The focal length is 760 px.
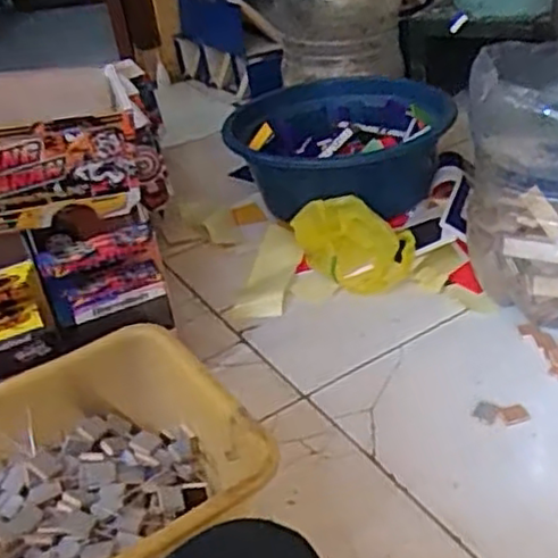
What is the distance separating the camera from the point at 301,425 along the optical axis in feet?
2.63

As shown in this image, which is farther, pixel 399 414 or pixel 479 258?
pixel 479 258

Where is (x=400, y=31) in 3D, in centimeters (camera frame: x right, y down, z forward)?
(21.4, -43.7, 130.5)

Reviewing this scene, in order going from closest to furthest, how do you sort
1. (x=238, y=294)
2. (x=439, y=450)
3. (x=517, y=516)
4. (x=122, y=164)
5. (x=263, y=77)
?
(x=517, y=516) < (x=439, y=450) < (x=122, y=164) < (x=238, y=294) < (x=263, y=77)

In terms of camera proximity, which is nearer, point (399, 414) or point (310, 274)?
point (399, 414)

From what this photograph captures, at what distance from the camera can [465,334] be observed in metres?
0.88

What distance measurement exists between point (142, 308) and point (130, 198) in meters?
0.14

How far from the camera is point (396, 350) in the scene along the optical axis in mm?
870

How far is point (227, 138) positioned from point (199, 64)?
710mm

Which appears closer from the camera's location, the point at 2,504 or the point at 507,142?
the point at 2,504

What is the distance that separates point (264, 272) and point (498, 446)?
1.337 feet

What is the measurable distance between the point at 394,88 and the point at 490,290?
0.52 metres

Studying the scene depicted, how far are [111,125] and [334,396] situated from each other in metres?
0.37

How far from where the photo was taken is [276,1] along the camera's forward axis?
1.41m

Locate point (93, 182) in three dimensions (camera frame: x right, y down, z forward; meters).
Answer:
(-0.203, -0.108, 0.860)

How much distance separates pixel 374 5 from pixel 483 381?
0.80 metres

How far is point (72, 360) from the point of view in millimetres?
746

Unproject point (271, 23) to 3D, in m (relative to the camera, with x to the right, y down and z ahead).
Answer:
(-0.016, -0.512, 1.499)

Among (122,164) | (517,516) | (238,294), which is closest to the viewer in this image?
(517,516)

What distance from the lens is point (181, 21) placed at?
5.785 feet

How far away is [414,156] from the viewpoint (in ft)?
3.41

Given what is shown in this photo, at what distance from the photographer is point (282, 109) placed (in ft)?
4.08

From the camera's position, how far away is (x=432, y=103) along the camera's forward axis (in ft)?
4.11
